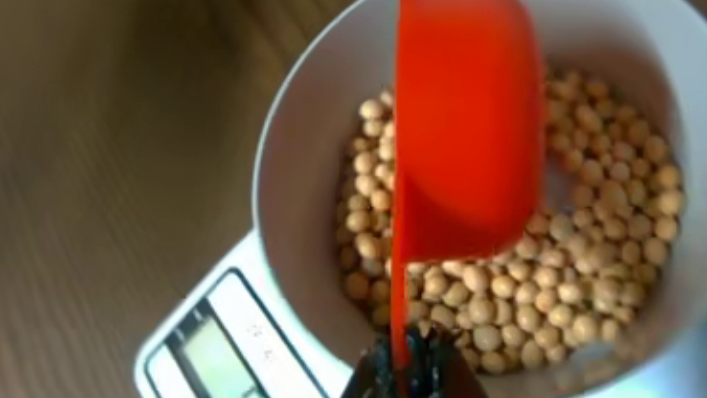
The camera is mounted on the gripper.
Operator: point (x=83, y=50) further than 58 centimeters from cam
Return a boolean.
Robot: false
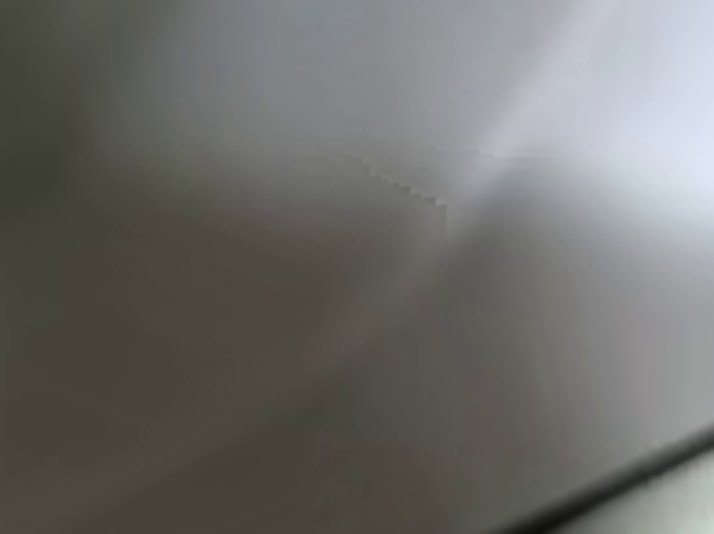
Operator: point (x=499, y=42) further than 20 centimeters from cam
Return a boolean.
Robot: false
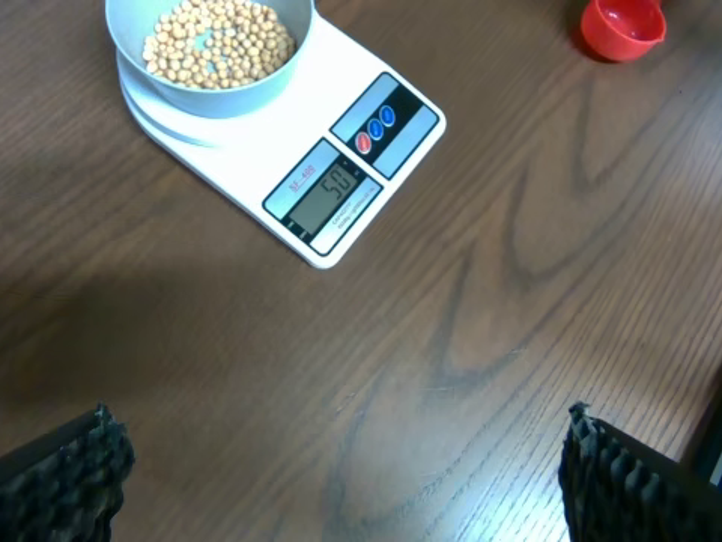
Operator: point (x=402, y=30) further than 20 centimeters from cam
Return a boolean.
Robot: true
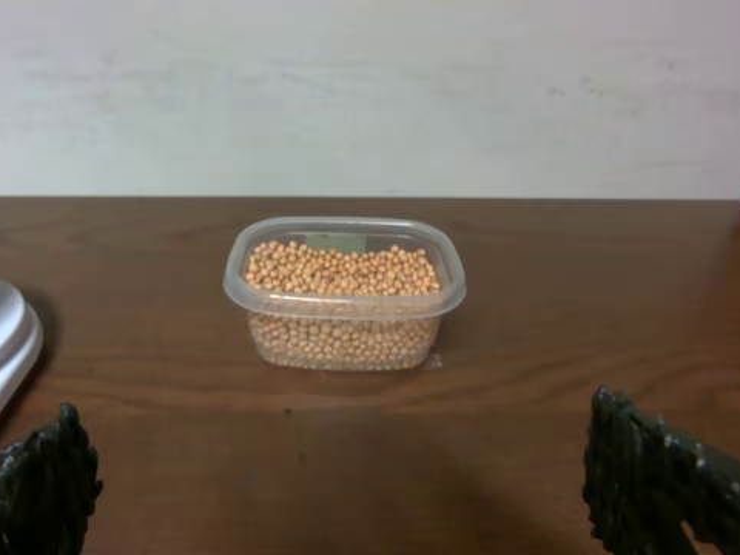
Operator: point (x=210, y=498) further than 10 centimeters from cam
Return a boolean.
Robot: true
